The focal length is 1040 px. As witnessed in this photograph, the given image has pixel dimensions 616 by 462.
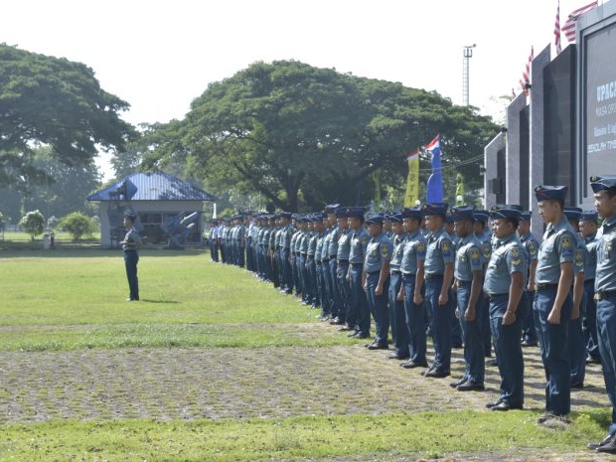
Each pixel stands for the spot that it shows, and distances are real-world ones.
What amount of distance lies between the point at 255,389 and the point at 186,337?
4.70 metres

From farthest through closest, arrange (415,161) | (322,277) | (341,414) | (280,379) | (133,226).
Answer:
1. (415,161)
2. (133,226)
3. (322,277)
4. (280,379)
5. (341,414)

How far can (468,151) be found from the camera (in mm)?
50898

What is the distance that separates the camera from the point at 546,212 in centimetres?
833

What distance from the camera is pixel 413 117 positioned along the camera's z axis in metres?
50.2

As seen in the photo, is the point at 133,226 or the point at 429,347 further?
the point at 133,226

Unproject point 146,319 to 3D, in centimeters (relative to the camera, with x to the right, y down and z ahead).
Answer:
(-276, 151, 1774)

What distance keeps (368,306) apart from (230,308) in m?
5.40

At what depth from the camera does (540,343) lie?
28.3ft

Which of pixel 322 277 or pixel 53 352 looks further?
pixel 322 277

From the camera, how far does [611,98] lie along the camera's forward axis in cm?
2280

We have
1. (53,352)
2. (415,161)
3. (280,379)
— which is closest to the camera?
(280,379)

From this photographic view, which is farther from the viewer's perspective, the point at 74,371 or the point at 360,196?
the point at 360,196

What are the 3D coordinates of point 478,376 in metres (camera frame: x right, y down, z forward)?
(1.68, 1.43, 10.27)

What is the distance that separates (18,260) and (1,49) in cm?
1770

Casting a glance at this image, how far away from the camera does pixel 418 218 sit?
12480 mm

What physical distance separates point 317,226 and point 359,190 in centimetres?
3530

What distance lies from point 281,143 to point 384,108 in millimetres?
5314

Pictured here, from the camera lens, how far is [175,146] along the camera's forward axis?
54387 millimetres

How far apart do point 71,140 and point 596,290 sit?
51996 mm

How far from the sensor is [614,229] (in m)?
7.43

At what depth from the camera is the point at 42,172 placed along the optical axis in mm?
64953

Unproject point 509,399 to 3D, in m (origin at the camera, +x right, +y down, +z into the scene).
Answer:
(1.76, 1.48, 9.11)
